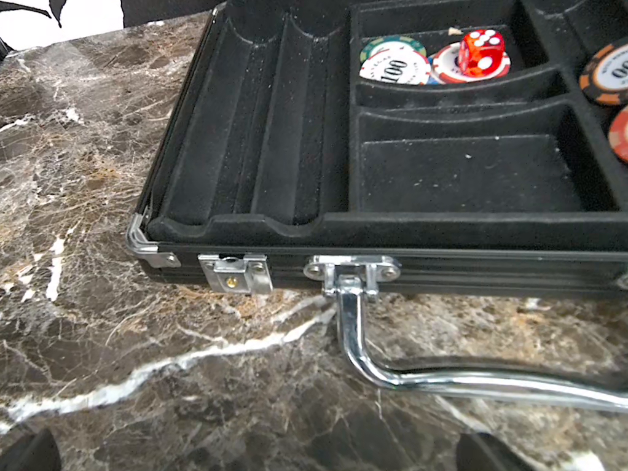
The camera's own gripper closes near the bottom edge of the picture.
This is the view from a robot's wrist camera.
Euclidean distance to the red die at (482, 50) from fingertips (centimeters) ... 22
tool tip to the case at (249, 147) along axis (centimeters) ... 16
